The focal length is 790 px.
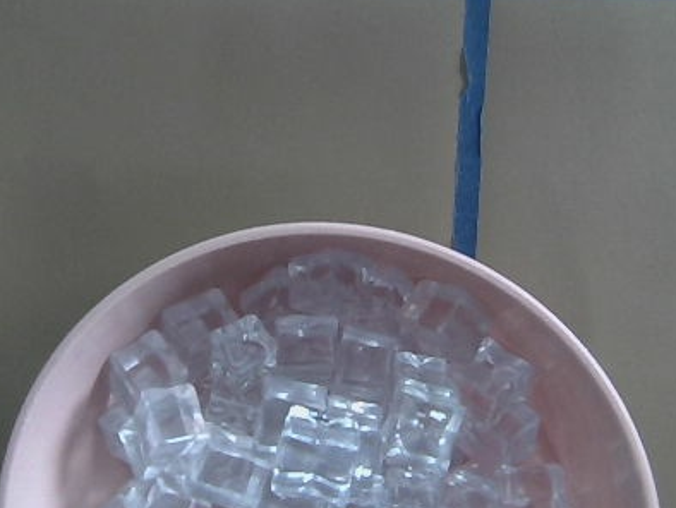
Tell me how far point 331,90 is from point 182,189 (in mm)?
76

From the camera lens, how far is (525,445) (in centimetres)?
29.6

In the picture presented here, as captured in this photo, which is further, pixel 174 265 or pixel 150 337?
pixel 150 337

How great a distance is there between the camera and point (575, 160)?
12.76 inches

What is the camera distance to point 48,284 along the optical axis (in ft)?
1.124

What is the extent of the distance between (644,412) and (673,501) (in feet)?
0.129

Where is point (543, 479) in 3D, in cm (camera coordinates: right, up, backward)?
(7.3, -8.0, -28.7)

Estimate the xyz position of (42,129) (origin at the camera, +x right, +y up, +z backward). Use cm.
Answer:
(-12.7, 5.3, -33.6)

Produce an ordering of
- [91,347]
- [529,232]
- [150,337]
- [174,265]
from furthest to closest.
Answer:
1. [529,232]
2. [150,337]
3. [91,347]
4. [174,265]

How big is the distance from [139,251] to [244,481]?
0.116 metres

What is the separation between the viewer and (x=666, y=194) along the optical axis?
323 millimetres

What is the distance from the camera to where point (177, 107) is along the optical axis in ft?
1.089

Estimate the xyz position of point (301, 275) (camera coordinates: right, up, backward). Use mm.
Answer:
(-13, -8, -286)

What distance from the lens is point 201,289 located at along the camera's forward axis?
0.948ft

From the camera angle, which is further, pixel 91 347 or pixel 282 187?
pixel 282 187

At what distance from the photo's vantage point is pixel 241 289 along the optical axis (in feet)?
0.969

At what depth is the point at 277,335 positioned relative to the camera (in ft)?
0.935

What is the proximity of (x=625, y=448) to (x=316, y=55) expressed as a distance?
0.190 m

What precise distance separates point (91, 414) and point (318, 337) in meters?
0.086

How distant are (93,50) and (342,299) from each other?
6.06 inches

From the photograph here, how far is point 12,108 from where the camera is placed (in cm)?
33.6

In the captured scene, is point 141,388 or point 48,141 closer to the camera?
point 141,388

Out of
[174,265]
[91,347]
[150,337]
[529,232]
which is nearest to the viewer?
[174,265]
